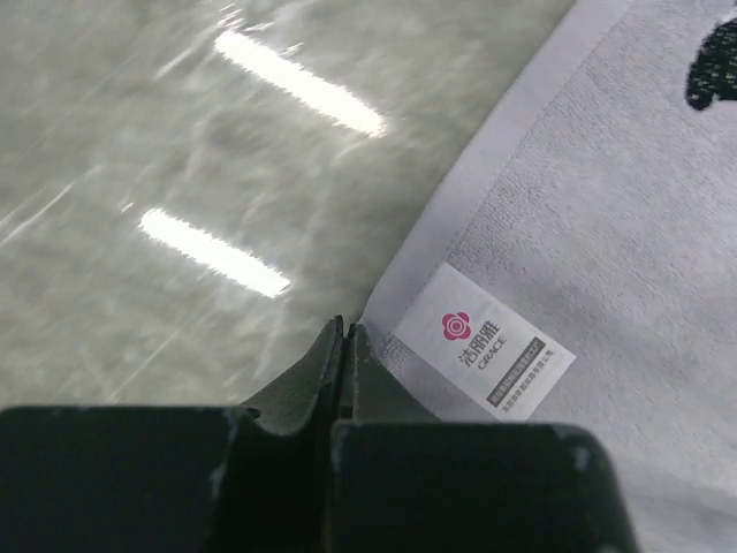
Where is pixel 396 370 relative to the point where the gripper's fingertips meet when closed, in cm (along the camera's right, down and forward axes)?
(1.7, 1.6, 1.6)

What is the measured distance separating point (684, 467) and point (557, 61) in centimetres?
15.7

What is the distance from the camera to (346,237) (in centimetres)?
16.7

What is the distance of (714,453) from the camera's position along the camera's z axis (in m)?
0.168

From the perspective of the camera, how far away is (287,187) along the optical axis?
0.162 m

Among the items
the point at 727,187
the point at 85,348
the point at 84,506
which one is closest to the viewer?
the point at 84,506

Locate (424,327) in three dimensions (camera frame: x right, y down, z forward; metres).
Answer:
(0.020, 0.017, 0.161)

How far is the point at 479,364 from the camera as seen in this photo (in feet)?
0.529

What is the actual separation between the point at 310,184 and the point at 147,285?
7.2cm

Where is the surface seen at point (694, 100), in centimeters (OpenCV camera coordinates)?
(10.9, -5.9, 14.8)

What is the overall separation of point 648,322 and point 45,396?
231 millimetres

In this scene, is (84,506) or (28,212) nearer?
(84,506)

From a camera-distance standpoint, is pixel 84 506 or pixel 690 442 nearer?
pixel 84 506

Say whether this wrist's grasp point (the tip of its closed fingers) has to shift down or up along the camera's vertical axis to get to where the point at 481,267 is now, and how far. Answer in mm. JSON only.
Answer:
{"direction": "up", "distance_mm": 22}

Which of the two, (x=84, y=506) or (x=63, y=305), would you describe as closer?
(x=84, y=506)

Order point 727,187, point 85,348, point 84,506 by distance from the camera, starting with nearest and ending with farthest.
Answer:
1. point 84,506
2. point 727,187
3. point 85,348

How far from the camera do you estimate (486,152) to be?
154 millimetres

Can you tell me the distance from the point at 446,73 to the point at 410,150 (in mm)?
29

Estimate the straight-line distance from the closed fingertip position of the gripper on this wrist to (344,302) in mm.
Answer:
25

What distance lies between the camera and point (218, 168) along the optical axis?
0.160 metres

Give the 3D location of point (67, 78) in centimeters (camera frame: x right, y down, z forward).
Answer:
(-10.2, -6.8, 15.1)

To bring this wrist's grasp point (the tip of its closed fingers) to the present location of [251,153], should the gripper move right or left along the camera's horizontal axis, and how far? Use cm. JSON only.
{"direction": "left", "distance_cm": 3.5}

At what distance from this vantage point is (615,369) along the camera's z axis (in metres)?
0.162

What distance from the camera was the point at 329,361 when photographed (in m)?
0.107

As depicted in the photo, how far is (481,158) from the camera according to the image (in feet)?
0.507

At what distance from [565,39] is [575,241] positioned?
0.068 m

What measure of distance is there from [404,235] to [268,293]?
5.5 centimetres
